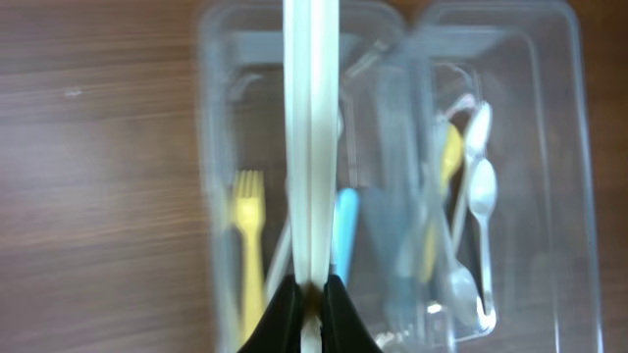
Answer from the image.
Camera-to-pale plastic utensil at (478, 128) range?
[a] 63.5 centimeters
[b] 122.3 centimeters
[c] 33.0 centimeters
Answer: c
How much space is there between your fingertips and the yellow fork at (249, 212)?
[a] 9.4 centimeters
[b] 13.7 centimeters
[c] 19.9 centimeters
Answer: c
Please say whether the pale plastic utensil at (478, 128) lies to the right of the robot's hand.
[a] No
[b] Yes
Answer: b
